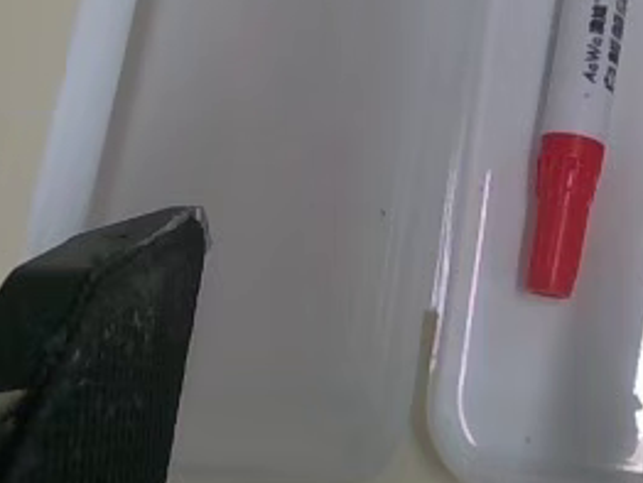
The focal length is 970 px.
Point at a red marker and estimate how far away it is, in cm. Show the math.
Location: (592, 15)
Opposite edges: (561, 12), (624, 21)
Apparent span = sqrt((624 - 561)^2 + (21 - 12)^2) = 64 px
Physical span ≈ 1.3 cm
Distance = focal length * physical span / apparent span = 970 * 1.3 / 64 = 19.7 cm
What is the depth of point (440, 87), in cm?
19.4
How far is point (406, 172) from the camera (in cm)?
18.9
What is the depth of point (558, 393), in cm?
18.5
